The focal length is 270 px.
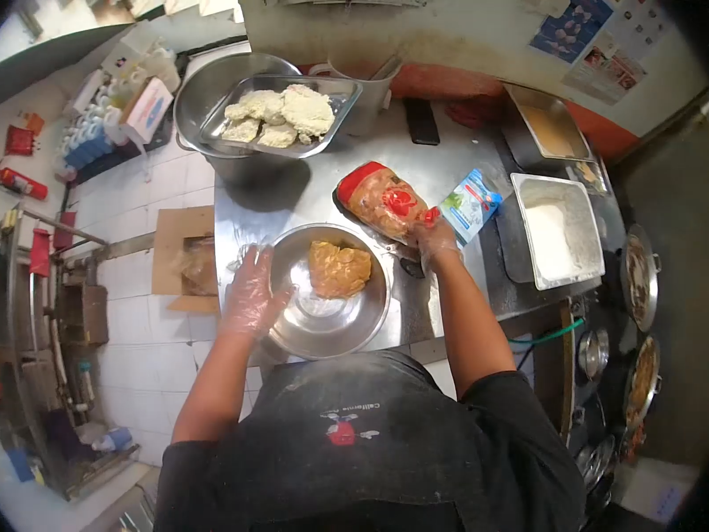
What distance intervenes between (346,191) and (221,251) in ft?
1.006

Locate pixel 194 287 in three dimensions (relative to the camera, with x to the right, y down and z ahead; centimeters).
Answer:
(-67.5, 9.1, 100.5)

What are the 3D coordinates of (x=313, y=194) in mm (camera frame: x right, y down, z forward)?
(-93, -164, 602)

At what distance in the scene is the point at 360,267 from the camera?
1.743 feet

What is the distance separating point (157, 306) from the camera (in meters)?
1.221

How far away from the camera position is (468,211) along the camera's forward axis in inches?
24.31

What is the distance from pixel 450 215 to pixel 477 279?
17.1cm

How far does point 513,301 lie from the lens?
0.611 m

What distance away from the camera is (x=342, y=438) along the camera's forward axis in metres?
0.227

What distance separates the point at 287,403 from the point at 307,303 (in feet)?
0.903

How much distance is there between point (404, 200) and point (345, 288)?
0.217 m

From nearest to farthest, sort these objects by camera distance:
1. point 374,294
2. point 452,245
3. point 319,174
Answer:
1. point 452,245
2. point 374,294
3. point 319,174

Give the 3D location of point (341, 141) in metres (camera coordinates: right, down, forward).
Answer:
(-0.028, -0.305, 0.618)

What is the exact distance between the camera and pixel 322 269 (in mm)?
537

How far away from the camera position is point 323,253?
54.6 centimetres

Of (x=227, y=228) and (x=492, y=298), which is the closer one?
(x=227, y=228)

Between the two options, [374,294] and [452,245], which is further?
[374,294]

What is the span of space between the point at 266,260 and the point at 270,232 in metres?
0.148

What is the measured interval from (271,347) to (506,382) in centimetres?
44.7

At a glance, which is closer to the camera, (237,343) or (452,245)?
(237,343)

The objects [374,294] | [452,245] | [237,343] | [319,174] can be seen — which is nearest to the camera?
[237,343]

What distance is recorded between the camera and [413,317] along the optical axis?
0.593m

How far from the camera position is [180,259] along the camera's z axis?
96.4cm
